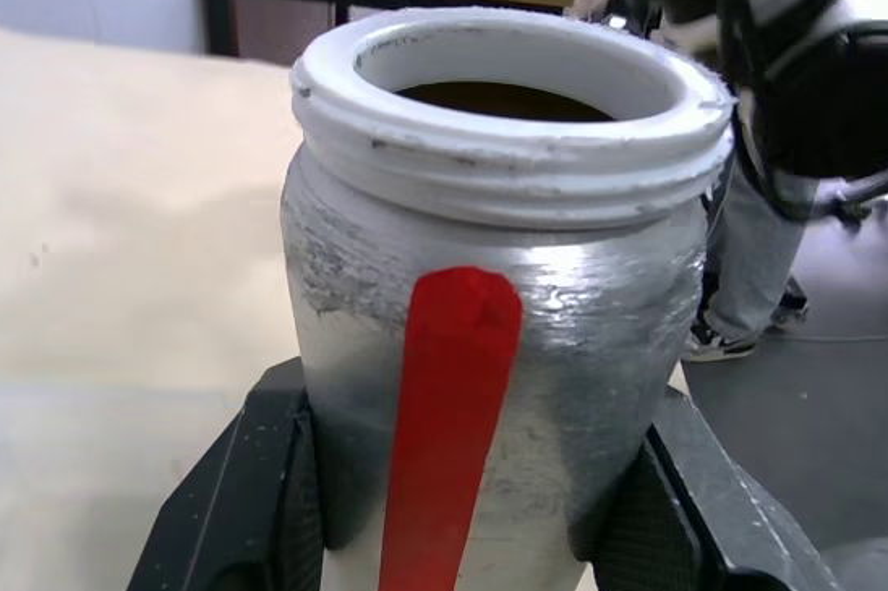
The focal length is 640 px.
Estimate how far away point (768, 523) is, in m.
0.06
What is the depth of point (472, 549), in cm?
7.1
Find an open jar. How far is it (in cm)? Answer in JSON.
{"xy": [496, 347], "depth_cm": 5.7}
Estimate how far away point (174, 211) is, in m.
0.40
